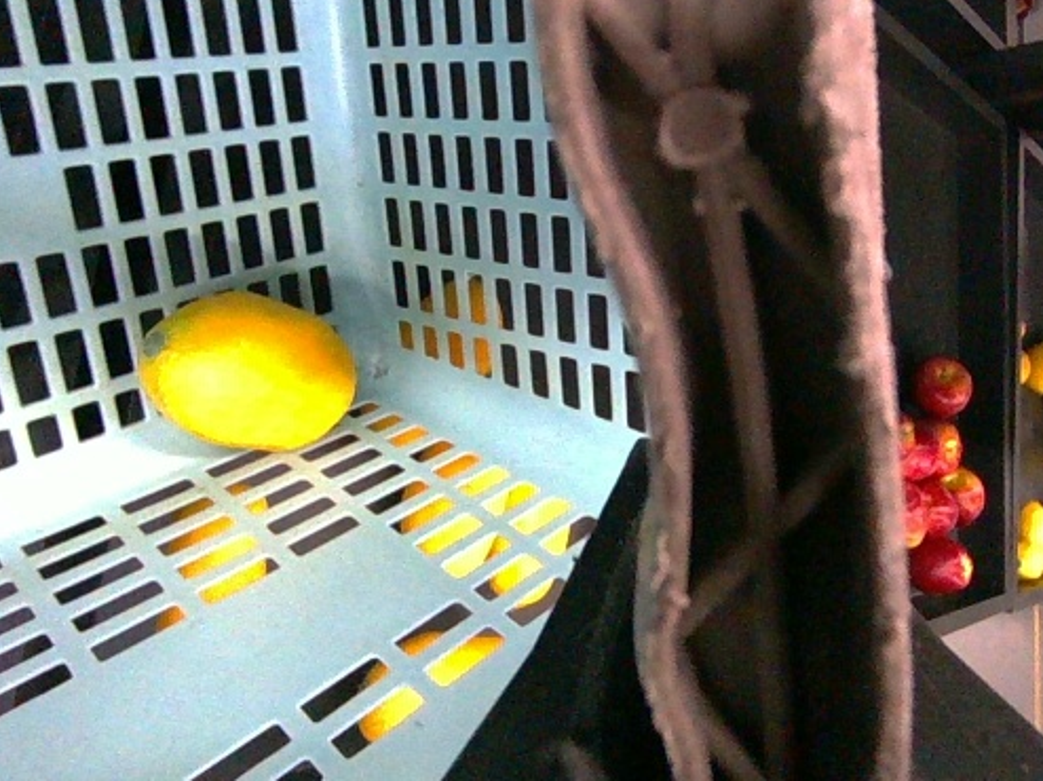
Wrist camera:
How far from the basket at (157, 45) is the lemon at (245, 370)? Tell me briefly.
Around 11.4 cm, point to point.

